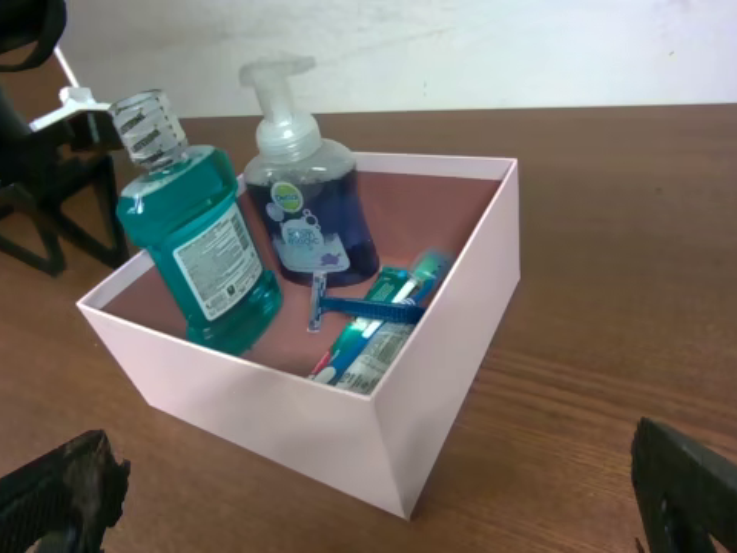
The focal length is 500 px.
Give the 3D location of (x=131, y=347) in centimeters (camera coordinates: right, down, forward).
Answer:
(-13.0, 3.9, 26.9)

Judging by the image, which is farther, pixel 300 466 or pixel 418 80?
pixel 418 80

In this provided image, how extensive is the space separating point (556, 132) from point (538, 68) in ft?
0.303

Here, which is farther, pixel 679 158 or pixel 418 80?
pixel 418 80

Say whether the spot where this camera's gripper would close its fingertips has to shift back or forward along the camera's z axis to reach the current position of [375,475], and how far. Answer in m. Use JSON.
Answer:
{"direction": "forward", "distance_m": 0.125}

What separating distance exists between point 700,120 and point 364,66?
38.8 centimetres

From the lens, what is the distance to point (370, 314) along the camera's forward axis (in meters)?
0.314

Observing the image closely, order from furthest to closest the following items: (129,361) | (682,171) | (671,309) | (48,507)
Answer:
(682,171) → (671,309) → (129,361) → (48,507)

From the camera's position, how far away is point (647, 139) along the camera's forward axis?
477 mm

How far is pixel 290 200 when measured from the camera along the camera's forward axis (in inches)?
13.39

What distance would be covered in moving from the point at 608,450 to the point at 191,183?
0.859 feet

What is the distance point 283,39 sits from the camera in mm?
682

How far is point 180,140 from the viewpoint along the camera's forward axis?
0.275 meters

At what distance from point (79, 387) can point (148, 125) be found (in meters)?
0.206

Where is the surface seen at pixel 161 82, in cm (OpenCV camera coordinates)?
(-34.9, -32.8, 82.5)

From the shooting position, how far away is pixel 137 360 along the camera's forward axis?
277mm

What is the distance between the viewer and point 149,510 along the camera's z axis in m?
0.264

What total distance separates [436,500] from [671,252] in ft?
0.785

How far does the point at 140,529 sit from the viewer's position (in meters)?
0.256

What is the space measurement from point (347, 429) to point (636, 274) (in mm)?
238

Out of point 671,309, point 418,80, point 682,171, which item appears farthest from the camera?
point 418,80

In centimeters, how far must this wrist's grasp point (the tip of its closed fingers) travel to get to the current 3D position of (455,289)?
15.1

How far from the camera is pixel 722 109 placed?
1.620ft

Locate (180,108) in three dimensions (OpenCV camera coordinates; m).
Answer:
(-0.324, -0.289, 0.844)

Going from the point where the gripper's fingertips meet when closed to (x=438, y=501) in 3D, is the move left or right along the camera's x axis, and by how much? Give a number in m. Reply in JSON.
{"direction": "right", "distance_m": 0.036}

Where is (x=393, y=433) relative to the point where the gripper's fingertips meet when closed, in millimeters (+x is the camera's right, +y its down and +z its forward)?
(13, 30, 110)

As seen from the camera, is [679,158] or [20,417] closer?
[20,417]
